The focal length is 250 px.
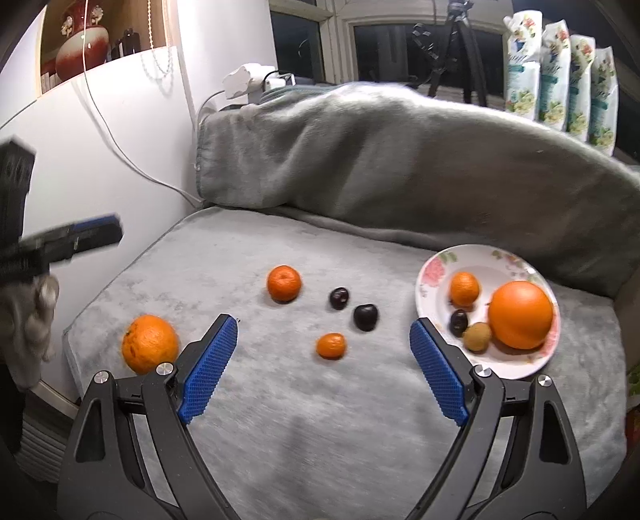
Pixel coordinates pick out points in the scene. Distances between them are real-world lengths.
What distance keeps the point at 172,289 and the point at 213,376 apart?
28.8 centimetres

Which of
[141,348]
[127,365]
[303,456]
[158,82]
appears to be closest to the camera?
[303,456]

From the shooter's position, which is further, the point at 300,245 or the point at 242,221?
the point at 242,221

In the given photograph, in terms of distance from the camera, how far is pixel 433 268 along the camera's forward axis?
25.6 cm

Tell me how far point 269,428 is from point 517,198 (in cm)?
35.2

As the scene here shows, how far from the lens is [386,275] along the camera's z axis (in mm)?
293

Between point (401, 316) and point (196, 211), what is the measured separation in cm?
45.7

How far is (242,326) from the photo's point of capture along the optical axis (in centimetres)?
25.5

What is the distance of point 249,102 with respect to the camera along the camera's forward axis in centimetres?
38.7

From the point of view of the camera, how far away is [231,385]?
0.650 ft

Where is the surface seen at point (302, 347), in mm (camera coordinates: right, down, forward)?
(-19, 94, 230)

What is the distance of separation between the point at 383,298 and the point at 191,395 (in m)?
0.232

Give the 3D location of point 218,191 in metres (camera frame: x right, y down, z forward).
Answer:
(-0.205, -0.121, 0.448)

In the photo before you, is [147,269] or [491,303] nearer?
[491,303]

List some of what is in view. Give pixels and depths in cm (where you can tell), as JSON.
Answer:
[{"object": "floral plate", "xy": [516, 369], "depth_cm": 14.6}, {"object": "dark cherry", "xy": [458, 322], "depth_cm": 20.5}, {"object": "bunched grey blanket", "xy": [400, 159], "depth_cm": 26.8}, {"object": "brown longan", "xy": [477, 337], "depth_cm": 18.4}, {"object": "white wall", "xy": [100, 140]}, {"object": "tiny mandarin", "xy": [331, 346], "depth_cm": 21.2}]

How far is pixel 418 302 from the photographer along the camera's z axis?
0.714 ft

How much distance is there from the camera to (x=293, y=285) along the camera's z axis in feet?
0.888

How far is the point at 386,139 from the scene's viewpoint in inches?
10.51
